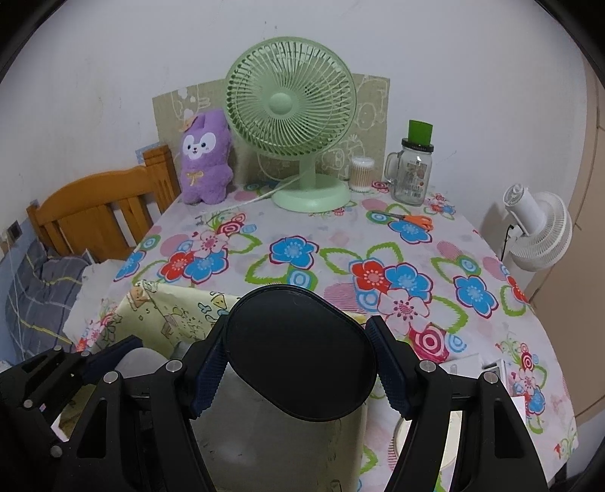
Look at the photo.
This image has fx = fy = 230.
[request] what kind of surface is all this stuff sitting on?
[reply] It's a table covered with a white cloth with a bright floral print.
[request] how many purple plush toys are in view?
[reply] just one
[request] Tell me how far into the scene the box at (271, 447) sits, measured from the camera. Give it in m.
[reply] 0.148 metres
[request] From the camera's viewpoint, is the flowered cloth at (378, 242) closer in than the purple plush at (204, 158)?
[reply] yes
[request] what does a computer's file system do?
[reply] It organizes how files are stored, named and found on a drive.
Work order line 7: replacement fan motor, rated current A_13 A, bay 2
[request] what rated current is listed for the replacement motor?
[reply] The rated current is listed as A_13 A.
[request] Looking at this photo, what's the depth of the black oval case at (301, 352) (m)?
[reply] 0.096 metres
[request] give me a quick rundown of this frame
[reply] A black gripper holds a dark rounded object over a flower-patterned table with a fan, a soft toy, a glass jar and an open bin, with a wooden bed frame off to the left.
